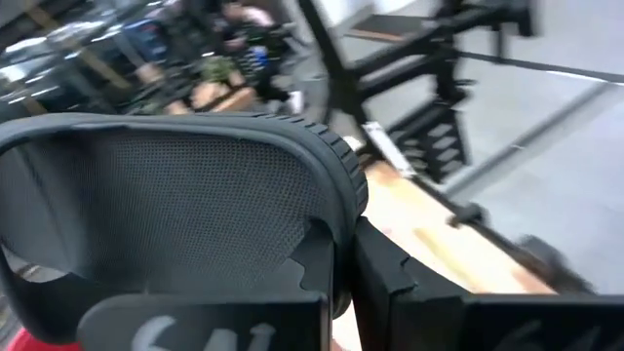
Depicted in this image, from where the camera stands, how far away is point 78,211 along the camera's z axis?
0.493ft

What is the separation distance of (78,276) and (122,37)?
4.281 metres

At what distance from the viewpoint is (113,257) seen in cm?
15.4

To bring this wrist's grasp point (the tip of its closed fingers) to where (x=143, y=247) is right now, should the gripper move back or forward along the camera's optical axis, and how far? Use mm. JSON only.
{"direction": "forward", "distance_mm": 35}

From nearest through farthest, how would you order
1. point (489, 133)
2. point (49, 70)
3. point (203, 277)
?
point (203, 277) < point (489, 133) < point (49, 70)

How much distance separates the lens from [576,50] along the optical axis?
2.226m

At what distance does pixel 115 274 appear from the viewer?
15.7 cm

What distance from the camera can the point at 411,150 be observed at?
83.1 cm

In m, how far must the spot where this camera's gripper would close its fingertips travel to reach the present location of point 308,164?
0.031

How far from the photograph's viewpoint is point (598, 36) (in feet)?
7.303

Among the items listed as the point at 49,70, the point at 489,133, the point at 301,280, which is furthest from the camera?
the point at 49,70

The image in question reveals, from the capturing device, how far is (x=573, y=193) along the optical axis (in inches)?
60.30

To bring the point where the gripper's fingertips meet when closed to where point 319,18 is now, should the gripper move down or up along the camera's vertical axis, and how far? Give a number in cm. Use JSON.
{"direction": "up", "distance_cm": 32.8}

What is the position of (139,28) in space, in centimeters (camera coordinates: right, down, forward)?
(-195.1, -167.6, 349.7)

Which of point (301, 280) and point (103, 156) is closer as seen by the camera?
point (301, 280)

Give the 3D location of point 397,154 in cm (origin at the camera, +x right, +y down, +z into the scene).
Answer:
(19.2, -5.6, 73.0)

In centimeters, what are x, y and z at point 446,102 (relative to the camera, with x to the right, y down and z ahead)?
(34.1, -19.6, 81.3)

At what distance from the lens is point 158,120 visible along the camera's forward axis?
108 millimetres

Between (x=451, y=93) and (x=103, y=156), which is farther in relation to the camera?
(x=451, y=93)

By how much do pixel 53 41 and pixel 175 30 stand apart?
134.7 centimetres

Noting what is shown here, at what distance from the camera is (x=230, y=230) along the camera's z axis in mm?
125

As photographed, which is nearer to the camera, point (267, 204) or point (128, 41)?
point (267, 204)

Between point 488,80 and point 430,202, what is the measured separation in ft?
7.679

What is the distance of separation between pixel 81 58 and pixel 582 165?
15.264 ft

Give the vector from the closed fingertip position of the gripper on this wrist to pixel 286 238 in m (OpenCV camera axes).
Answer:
(-0.021, 0.003, 0.007)

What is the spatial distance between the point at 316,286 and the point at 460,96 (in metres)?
0.864

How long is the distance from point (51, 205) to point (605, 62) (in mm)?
2842
